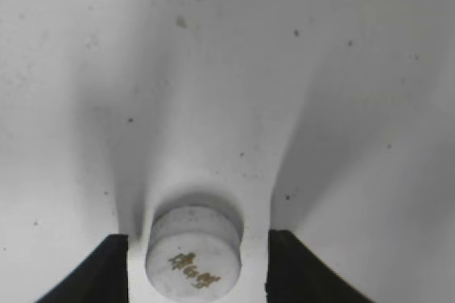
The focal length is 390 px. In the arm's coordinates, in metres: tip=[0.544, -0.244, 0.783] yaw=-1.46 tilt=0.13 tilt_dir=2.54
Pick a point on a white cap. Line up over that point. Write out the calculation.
White cap: at (193, 254)
Spot straight below the gripper: (198, 261)
Offset right in the image ≈ -0.002 m
Offset up in the image ≈ 0.004 m
Image right, in the arm's axes = (cos(yaw), sin(yaw)) = (cos(-1.46), sin(-1.46)) = (0.111, -0.994)
Image up, in the arm's axes = (-sin(yaw), cos(yaw)) = (0.994, 0.111)
Move = offset right × image right + offset up × image up = -0.002 × (0.111, -0.994) + 0.004 × (0.994, 0.111) = (0.004, 0.002) m
Goal = tip + move = (0.544, -0.244) + (0.004, 0.002) = (0.548, -0.242) m
Distance to move = √(0.004² + 0.002²) = 0.004 m
Lined up before the move (within 0.02 m)? 0.004 < 0.02, so yes
